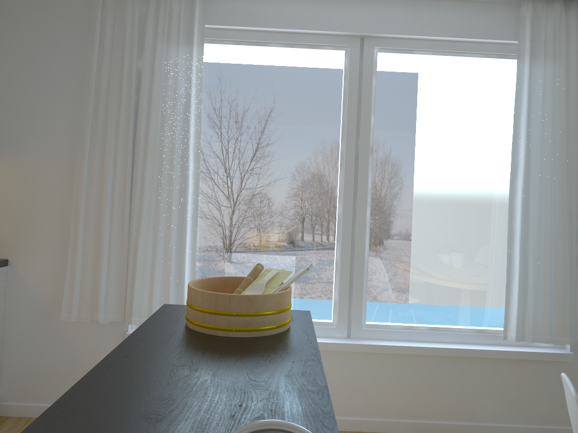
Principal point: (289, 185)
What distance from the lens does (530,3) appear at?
3086 mm

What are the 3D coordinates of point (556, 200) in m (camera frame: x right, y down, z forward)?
(1.62, 0.09, 3.03)

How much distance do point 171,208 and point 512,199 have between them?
2.09 meters

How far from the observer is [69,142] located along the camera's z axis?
3089 mm

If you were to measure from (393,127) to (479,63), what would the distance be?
2.28 ft

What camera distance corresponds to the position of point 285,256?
3.18 metres

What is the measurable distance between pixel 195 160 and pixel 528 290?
85.7 inches

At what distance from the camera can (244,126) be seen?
3197 mm

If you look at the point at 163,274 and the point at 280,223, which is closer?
the point at 163,274

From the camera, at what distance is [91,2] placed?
3.11 metres

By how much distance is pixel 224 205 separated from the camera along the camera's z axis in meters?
3.18

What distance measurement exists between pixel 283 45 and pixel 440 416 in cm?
252

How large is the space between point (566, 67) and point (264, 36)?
1.87 metres

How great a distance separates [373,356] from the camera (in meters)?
3.08

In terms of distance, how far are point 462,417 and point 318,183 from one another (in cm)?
169

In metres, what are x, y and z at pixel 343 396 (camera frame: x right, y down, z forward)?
(0.33, 1.30, 3.07)

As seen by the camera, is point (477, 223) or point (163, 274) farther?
point (477, 223)

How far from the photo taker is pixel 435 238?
3.20 metres

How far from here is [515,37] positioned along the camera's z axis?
3.14 m

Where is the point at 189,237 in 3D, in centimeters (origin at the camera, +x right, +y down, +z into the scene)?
(-60, 32, 303)
